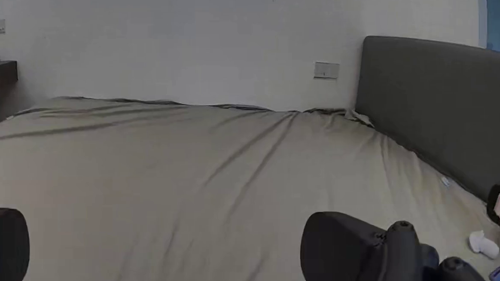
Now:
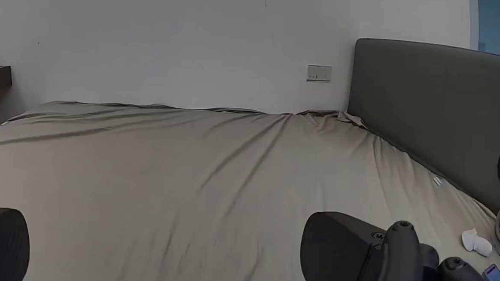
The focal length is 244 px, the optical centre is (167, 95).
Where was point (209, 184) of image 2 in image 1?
[214, 181]
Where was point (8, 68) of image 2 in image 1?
[14, 64]
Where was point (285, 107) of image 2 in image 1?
[291, 105]
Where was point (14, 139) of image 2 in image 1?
[18, 134]
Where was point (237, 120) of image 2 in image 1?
[243, 117]
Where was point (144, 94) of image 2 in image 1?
[149, 90]
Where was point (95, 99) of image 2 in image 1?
[100, 95]
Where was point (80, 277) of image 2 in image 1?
[79, 273]
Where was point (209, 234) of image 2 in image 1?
[212, 232]
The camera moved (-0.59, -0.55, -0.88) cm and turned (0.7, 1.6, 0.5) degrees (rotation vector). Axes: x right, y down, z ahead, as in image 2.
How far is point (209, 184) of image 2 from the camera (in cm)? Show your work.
In image 1: (214, 181)
Lens distortion: small
Corrected for the turn = (214, 181) rotated by (-0.7, -1.6, -0.5) degrees = (208, 184)
Parallax in x = 208 − 209 = -1 px, too small to triangulate
Depth ≈ 68.5 cm
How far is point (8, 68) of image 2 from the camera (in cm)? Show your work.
In image 1: (14, 64)
Lens distortion: too large to triangulate
Depth ≈ 144.4 cm
